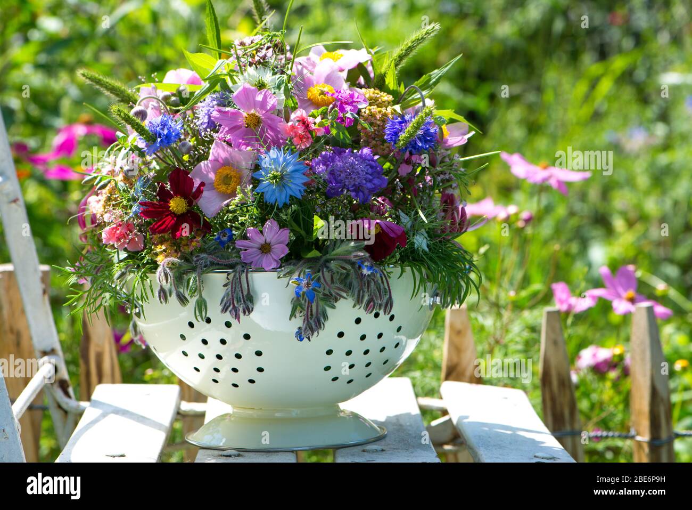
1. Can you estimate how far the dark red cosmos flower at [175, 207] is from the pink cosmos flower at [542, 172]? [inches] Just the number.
19.0
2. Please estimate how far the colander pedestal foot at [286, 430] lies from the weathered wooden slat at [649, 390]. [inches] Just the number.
16.7
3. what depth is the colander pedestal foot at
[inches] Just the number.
33.0
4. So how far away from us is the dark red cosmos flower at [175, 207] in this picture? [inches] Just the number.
30.1
